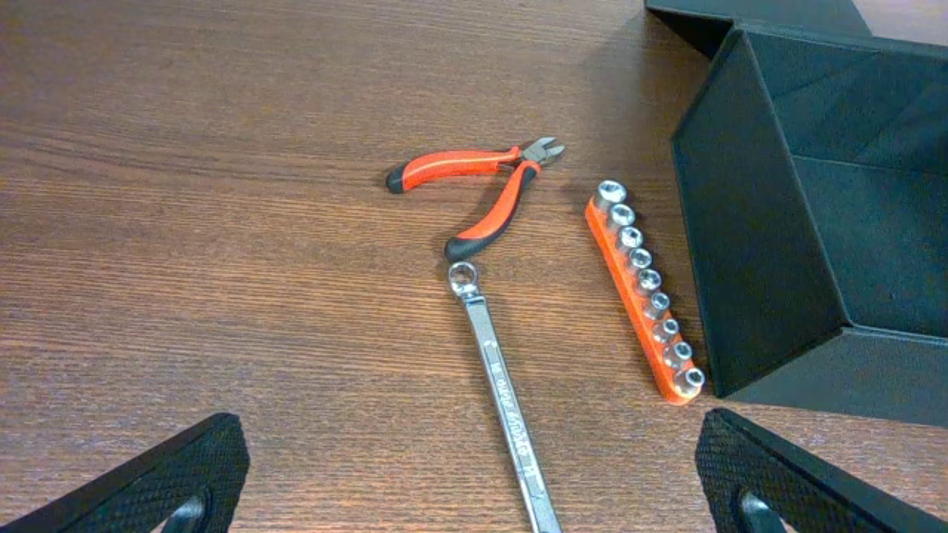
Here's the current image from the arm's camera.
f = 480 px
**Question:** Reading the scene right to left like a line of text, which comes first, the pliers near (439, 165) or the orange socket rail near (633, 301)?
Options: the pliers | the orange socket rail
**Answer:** the orange socket rail

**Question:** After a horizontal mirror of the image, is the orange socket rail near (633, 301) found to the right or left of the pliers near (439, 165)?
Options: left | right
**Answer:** left

